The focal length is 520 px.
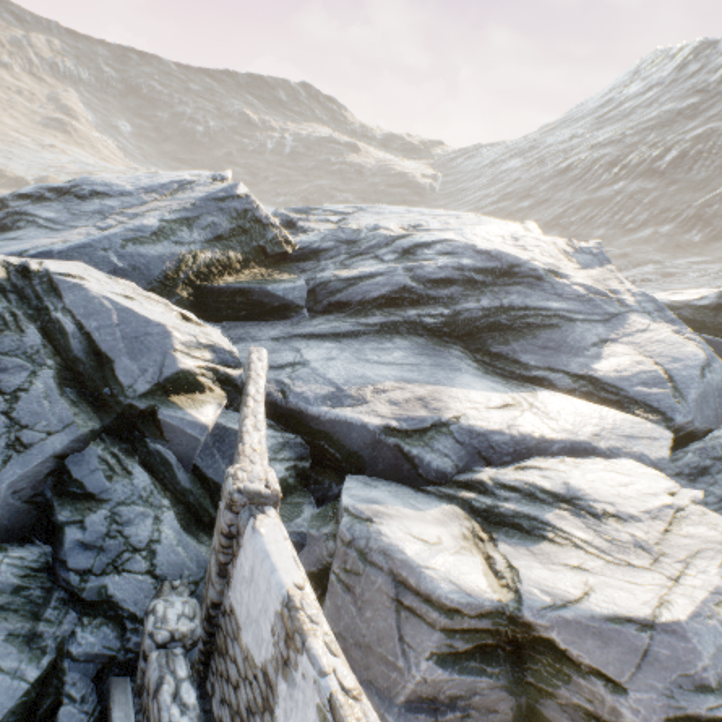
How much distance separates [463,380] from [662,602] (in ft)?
22.2

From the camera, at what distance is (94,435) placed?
346 inches

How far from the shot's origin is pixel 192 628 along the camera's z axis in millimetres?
7400

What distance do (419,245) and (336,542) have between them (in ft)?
38.1

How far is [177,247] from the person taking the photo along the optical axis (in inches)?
539

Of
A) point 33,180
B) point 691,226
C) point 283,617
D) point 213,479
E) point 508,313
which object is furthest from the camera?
point 691,226

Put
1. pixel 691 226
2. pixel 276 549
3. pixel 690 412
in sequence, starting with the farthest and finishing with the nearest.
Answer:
pixel 691 226, pixel 690 412, pixel 276 549

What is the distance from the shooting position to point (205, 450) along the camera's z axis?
32.0 feet

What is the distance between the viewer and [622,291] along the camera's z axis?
61.5 feet

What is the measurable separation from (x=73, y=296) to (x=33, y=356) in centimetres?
141

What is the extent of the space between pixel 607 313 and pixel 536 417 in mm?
6988

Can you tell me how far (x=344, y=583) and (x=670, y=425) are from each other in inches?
388

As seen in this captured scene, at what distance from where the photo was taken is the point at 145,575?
26.8ft

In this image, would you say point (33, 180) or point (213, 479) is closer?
point (213, 479)

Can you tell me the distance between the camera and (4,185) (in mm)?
63985

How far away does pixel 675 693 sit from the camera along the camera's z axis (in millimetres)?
7003

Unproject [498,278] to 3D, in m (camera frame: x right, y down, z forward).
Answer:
(4.56, -2.83, 17.47)

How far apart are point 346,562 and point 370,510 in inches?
39.7

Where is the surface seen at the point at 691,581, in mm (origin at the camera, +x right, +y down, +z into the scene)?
(4645, 3059, 8063)

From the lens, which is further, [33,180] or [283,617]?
[33,180]

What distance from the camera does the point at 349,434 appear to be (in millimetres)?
11283

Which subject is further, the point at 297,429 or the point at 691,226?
the point at 691,226

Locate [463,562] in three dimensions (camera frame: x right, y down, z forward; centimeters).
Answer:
(154, 305, 850)
